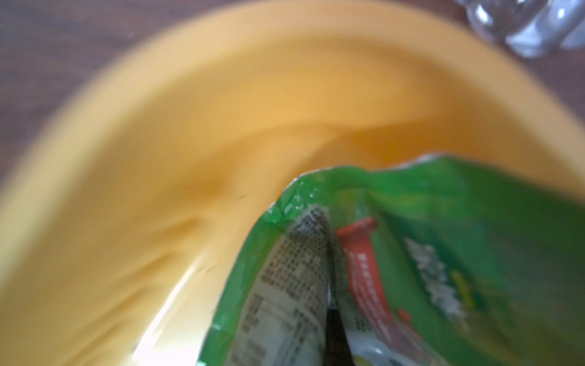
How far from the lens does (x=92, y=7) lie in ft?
0.307

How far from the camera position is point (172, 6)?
0.094 m

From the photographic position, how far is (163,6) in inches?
3.68

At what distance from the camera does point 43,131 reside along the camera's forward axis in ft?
0.311

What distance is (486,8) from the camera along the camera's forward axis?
0.091 metres

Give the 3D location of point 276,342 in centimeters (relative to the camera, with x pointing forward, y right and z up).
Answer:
(6.4, -0.4, -4.0)

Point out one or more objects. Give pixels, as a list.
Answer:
- green condiment packet (432, 261)

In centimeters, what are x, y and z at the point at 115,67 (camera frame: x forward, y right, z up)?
(9.4, -6.9, 4.2)

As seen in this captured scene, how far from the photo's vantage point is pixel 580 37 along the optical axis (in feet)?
0.298

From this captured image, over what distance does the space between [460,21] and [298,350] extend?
0.424 feet

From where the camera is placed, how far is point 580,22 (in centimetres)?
8.6

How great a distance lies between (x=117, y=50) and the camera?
94mm
